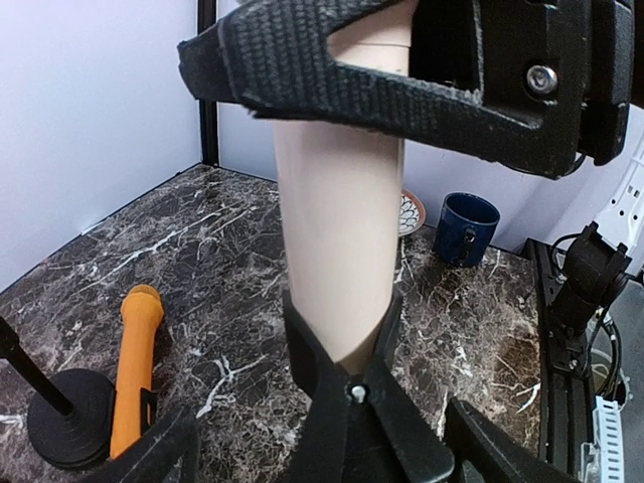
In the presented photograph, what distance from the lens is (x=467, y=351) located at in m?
0.366

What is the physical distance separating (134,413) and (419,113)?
27.9 centimetres

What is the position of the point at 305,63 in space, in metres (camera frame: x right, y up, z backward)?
(-0.001, 0.027, -0.048)

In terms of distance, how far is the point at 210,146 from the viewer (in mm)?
775

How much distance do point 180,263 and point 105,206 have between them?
24.6 centimetres

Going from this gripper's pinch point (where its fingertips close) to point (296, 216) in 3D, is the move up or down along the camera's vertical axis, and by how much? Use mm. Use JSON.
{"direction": "up", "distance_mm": 61}

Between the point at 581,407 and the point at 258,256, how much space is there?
1.557 ft

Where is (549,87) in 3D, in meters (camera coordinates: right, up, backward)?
(0.050, 0.033, -0.056)

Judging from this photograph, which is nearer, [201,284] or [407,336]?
[407,336]

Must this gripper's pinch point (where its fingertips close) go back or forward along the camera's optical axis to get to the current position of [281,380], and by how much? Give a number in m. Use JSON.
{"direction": "forward", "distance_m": 0.236}

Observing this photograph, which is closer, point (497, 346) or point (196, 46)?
point (196, 46)

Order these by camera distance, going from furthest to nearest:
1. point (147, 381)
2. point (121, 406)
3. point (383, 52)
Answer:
point (147, 381), point (121, 406), point (383, 52)

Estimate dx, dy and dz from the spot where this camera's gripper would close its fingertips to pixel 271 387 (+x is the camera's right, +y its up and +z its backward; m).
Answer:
(-0.045, -0.089, -0.228)

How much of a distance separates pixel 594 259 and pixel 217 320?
45.2 cm

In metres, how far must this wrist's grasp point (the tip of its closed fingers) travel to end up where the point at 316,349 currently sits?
0.024

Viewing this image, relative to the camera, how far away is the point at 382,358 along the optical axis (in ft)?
0.304

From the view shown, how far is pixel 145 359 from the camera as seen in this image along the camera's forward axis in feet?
0.930

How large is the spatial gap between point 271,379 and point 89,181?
1.528 ft

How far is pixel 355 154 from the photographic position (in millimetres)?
73

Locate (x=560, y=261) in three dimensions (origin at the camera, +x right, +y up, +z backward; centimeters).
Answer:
(45.3, -3.3, -52.1)

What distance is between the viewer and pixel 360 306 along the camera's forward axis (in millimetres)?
95

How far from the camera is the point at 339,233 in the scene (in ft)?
0.274

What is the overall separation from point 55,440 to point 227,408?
0.575ft

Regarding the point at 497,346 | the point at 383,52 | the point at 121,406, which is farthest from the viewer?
the point at 497,346

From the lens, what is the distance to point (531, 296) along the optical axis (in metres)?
0.447

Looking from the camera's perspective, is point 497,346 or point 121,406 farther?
point 497,346

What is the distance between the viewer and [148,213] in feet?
1.829
